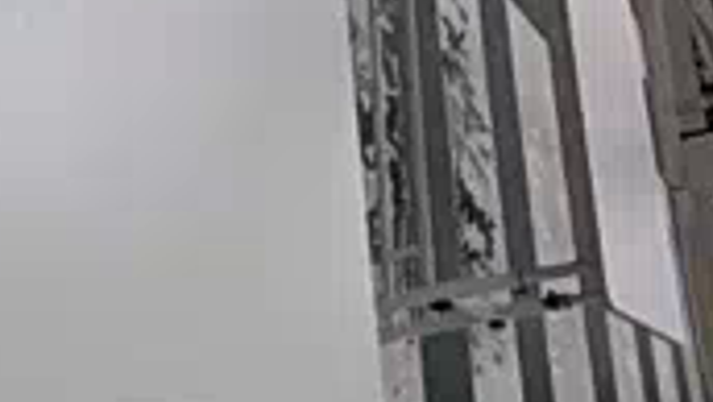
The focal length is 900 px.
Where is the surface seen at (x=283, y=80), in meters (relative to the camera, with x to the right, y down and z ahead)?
(-0.045, -0.081, 0.625)

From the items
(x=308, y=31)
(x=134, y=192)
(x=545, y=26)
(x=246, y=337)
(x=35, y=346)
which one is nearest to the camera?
(x=35, y=346)

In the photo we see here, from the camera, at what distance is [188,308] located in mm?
501

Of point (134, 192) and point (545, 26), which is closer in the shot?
point (134, 192)

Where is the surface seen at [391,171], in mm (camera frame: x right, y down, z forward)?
(103, -79, 2477)

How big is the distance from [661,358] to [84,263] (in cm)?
512.3

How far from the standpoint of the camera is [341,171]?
66.6cm

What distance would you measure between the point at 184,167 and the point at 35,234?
11.0cm

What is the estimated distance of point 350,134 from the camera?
0.684 meters

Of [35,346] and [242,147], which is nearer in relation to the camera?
[35,346]

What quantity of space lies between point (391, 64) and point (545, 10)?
188.3cm

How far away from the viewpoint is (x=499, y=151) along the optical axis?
129.40 inches

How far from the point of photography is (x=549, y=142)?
12.781 feet

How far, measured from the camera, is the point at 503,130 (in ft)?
11.143

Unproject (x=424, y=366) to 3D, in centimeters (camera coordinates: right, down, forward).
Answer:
(18.8, 44.0, 242.5)

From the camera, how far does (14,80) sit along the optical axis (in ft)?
1.427

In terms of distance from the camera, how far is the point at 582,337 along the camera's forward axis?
147.23 inches

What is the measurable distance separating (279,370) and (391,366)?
1.753 metres

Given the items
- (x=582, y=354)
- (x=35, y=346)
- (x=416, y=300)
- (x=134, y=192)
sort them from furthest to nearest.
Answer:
1. (x=582, y=354)
2. (x=416, y=300)
3. (x=134, y=192)
4. (x=35, y=346)

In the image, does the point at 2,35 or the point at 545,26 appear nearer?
the point at 2,35

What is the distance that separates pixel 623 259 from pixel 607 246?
89 mm

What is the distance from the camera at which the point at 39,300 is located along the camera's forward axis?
0.421 meters

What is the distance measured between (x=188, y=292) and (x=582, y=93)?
3.327 ft
